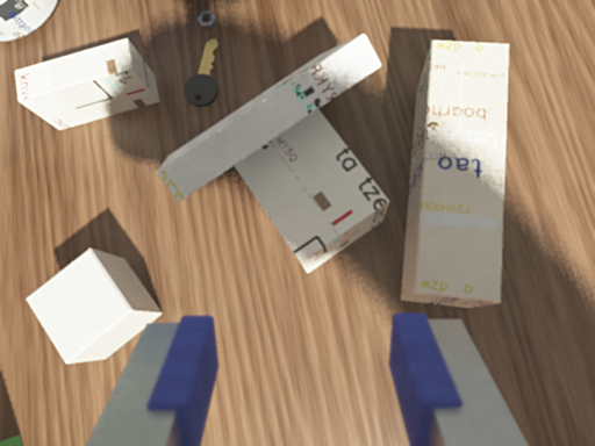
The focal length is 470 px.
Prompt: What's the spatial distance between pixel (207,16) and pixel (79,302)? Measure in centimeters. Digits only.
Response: 17.9

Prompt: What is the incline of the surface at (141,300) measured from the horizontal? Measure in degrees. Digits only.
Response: 90

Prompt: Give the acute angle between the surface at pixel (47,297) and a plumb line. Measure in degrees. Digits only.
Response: 90

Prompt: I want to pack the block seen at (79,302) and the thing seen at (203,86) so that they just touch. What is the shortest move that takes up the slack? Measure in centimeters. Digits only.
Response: 9.5

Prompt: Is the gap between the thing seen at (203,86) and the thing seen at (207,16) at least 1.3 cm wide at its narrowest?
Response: nope

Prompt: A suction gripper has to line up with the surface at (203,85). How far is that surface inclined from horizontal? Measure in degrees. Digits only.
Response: 0

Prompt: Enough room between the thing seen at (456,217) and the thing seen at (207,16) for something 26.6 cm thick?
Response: nope

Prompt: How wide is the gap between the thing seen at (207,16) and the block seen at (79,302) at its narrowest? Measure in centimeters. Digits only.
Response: 14.2

